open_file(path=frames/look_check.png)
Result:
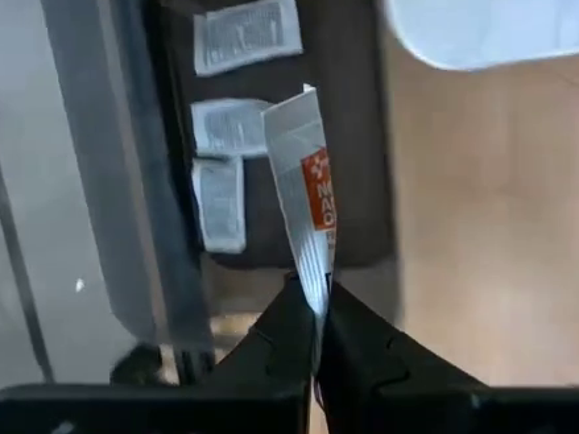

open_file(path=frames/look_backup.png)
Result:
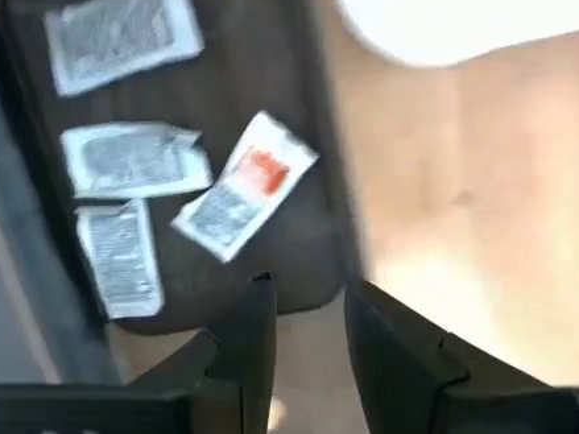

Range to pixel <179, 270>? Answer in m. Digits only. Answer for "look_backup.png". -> 0.193
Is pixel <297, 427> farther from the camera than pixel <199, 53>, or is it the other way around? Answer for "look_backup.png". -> pixel <297, 427>
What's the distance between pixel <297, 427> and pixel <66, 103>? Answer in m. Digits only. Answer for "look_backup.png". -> 0.187
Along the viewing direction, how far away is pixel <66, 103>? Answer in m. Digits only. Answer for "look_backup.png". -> 0.174
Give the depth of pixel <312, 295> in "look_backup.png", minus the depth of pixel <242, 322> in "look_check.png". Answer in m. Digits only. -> -0.078
